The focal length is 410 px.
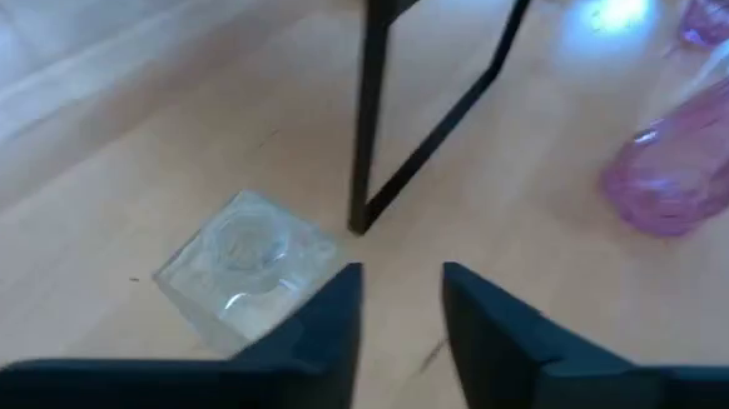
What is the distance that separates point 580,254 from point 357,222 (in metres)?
0.140

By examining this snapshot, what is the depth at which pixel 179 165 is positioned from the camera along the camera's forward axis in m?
0.255

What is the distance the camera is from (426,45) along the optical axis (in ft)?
1.151

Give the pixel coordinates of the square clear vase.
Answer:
[247, 260]

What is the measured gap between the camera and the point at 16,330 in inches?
7.54

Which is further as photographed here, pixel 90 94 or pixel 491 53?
pixel 491 53

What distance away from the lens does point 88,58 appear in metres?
0.300

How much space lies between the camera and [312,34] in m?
0.343

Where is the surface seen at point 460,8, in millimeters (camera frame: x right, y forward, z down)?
(92, 389, -189)

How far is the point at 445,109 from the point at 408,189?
0.084m

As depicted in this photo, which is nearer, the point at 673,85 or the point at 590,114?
the point at 590,114

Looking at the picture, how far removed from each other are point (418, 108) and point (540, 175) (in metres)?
0.100

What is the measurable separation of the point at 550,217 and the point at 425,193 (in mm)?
83

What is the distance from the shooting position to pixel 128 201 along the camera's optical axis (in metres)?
0.237

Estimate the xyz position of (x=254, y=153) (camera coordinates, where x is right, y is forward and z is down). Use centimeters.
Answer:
(-7.2, 26.6, -3.4)

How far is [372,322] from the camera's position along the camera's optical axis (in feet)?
0.696

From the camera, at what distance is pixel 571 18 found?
39.9 centimetres

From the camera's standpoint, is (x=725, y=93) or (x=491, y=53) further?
(x=491, y=53)
